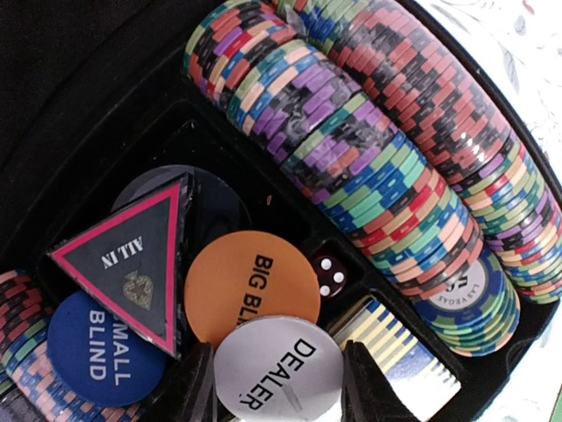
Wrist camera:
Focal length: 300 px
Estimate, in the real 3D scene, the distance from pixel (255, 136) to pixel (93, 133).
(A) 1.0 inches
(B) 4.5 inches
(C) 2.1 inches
C
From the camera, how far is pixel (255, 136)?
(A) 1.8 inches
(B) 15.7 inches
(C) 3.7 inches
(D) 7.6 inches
C
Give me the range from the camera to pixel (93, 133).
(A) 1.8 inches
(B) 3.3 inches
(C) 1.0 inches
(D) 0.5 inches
B
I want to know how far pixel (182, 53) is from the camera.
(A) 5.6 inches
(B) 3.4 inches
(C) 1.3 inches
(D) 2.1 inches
B
